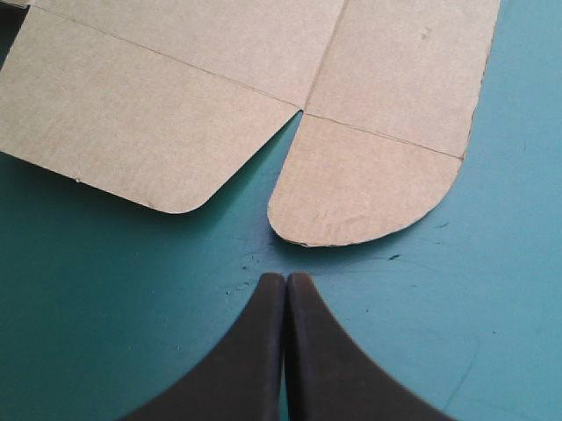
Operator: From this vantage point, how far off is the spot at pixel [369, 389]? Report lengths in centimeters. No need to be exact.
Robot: About 7 cm.
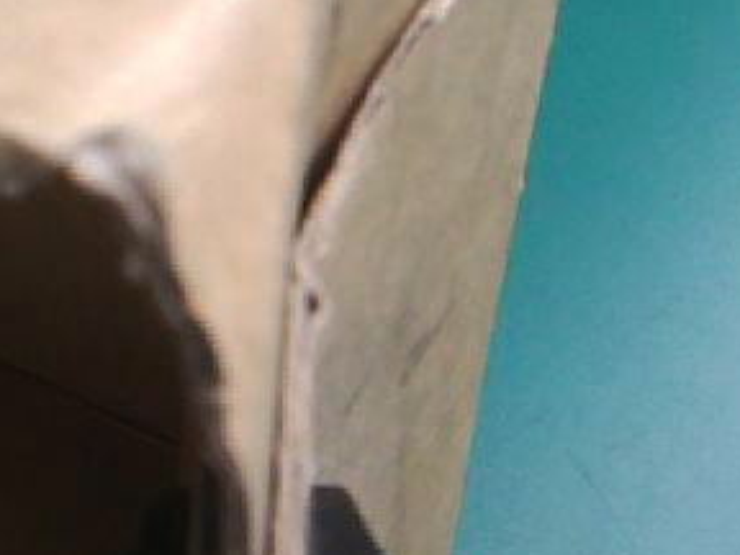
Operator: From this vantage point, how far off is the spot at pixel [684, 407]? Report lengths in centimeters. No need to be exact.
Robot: About 32 cm.
